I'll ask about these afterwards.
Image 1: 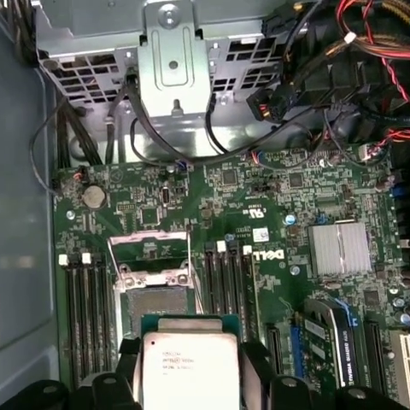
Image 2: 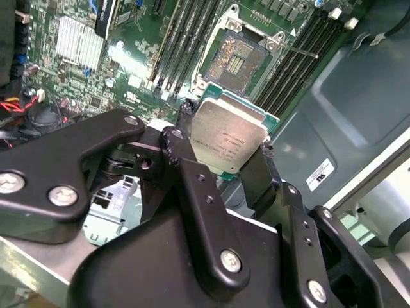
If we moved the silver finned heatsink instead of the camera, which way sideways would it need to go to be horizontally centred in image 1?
left
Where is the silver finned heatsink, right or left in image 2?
left
